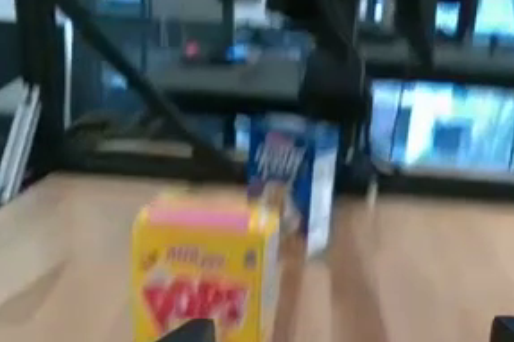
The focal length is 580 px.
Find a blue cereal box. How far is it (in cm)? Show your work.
Location: (291, 162)
Endpoints: (284, 236), (296, 116)
Span in the image = sqrt((296 - 284)^2 + (236 - 116)^2) = 121 px
Physical span ≈ 11.4 cm
Depth = focal length * physical span / span in the image = 580 * 11.4 / 121 = 54.6 cm
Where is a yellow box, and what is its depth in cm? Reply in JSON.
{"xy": [205, 246], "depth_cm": 31.0}
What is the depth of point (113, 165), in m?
0.758
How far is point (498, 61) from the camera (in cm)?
113.5
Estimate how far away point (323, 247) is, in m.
0.584
